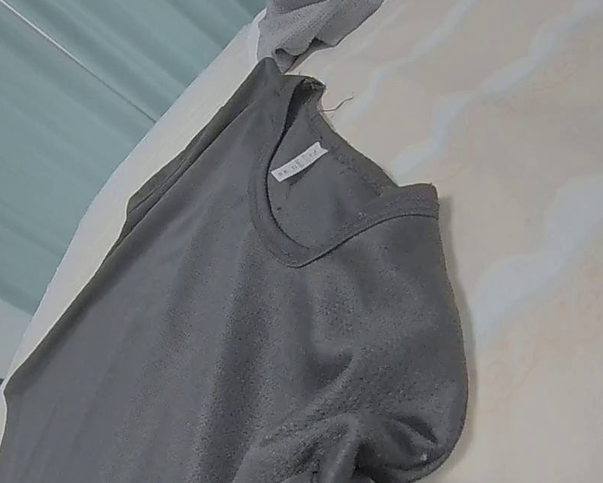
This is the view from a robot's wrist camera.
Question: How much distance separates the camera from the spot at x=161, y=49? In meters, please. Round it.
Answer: Roughly 1.44 m from the viewpoint.

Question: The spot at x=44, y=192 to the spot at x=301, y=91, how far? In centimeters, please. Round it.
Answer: approx 203 cm

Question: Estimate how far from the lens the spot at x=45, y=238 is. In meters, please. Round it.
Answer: I'd say 2.00 m.

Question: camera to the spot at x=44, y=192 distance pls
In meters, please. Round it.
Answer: 1.81 m or so.

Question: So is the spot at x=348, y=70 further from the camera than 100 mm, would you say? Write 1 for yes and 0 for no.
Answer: 1

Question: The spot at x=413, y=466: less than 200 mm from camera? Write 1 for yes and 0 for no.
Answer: 1

